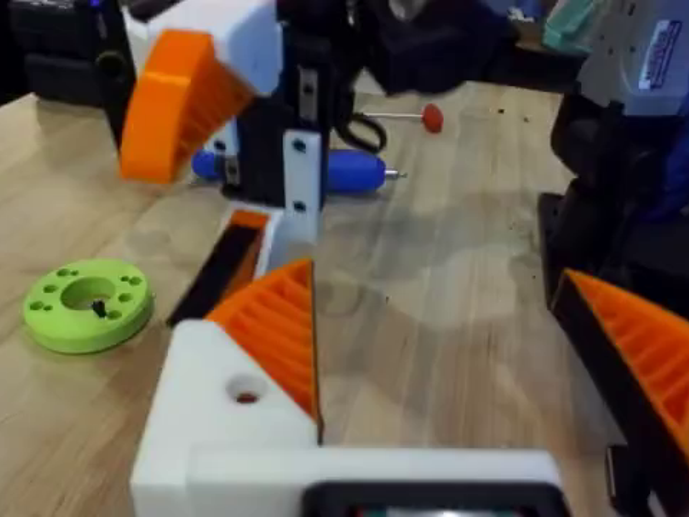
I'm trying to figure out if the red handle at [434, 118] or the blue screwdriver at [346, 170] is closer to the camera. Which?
The blue screwdriver
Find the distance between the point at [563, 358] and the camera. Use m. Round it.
0.40 m
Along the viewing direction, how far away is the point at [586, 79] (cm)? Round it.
42 cm
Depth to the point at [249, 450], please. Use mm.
108 mm
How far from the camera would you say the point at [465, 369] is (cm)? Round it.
38 cm
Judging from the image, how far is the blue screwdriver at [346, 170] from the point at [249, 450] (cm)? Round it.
45 cm
